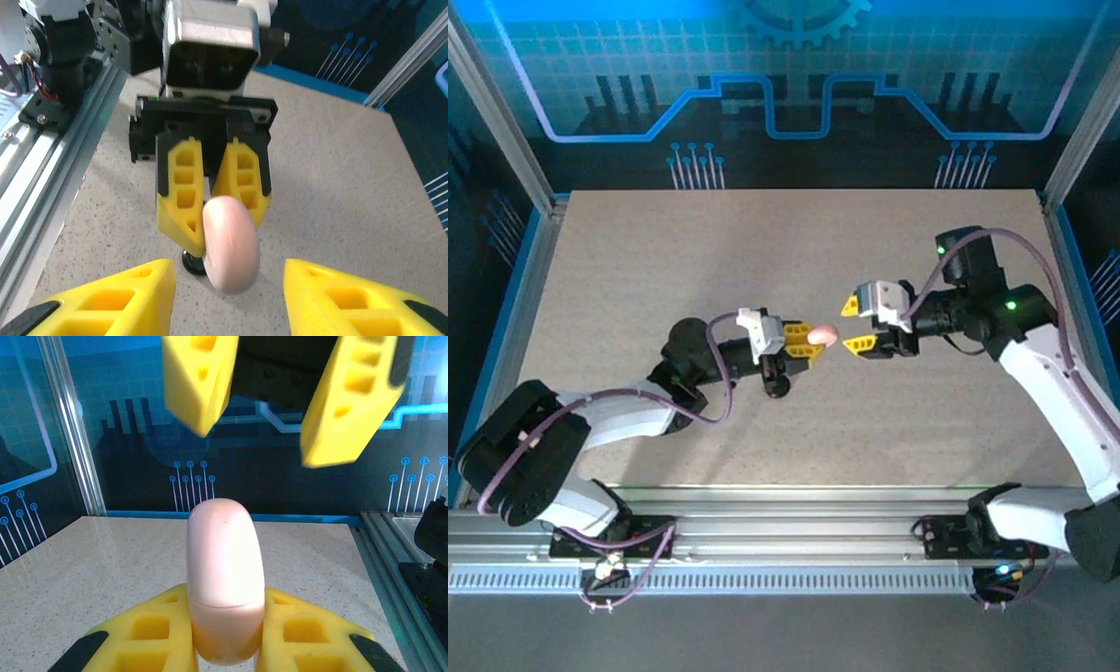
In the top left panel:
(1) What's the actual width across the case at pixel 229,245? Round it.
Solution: about 3 cm
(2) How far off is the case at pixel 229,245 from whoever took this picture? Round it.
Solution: about 13 cm
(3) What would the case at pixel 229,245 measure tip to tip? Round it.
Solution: about 5 cm
